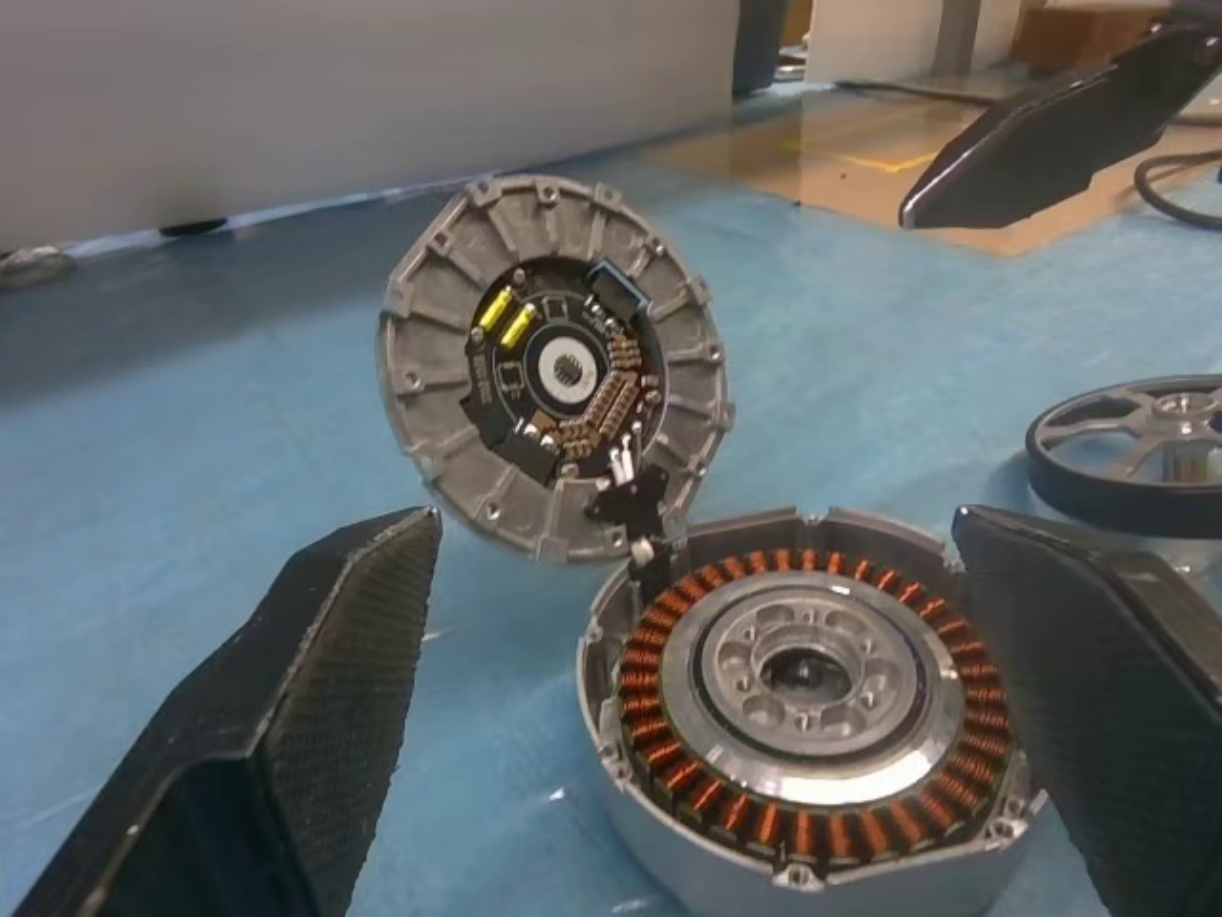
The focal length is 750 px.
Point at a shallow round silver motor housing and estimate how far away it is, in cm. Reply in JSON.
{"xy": [548, 344], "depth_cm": 16.3}
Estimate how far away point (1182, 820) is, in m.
0.062
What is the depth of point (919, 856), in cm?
11.4
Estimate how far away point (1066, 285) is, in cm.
35.3
